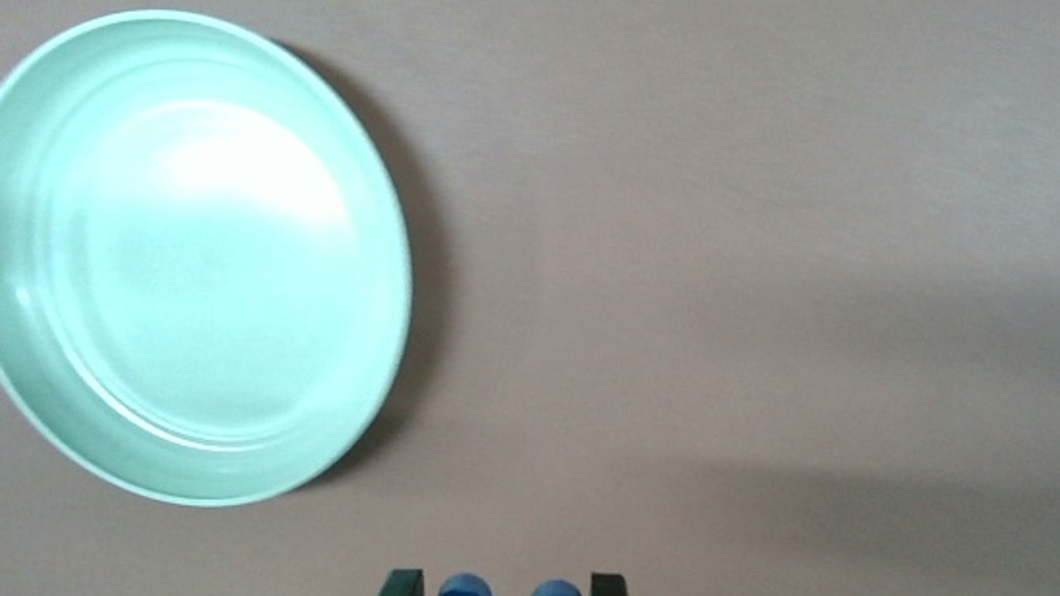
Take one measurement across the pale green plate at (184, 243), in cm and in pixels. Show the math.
Physical span ≈ 19.6 cm
Opposite edges: (183, 14), (183, 502)
Apparent span = 502 - 14 = 488 px
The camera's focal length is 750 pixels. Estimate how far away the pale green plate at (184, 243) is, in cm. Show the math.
Depth = focal length × physical span / apparent span = 750 × 19.6 / 488 = 30.1 cm
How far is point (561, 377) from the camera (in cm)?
30.9
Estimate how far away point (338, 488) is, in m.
0.34
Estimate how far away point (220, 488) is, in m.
0.32
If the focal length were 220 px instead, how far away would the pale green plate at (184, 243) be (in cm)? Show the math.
Depth = focal length × physical span / apparent span = 220 × 19.6 / 488 = 8.8 cm
